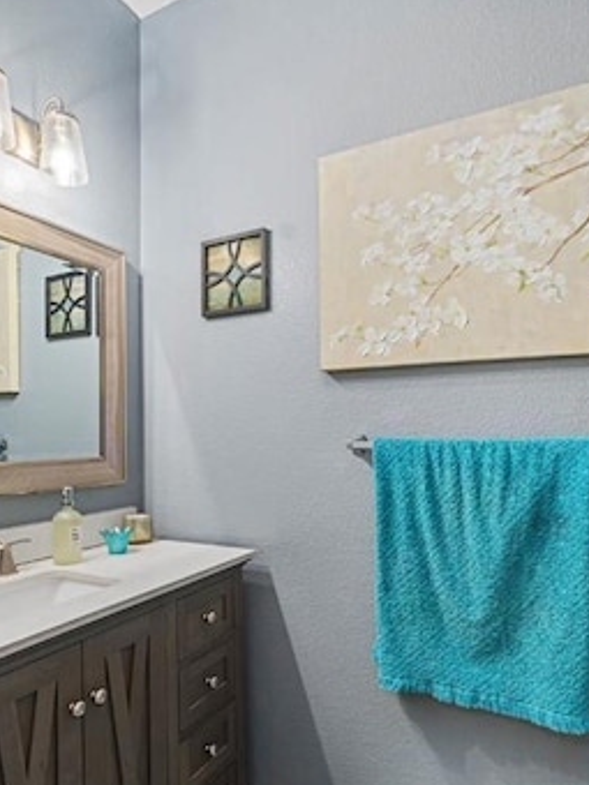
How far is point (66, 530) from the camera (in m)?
1.599
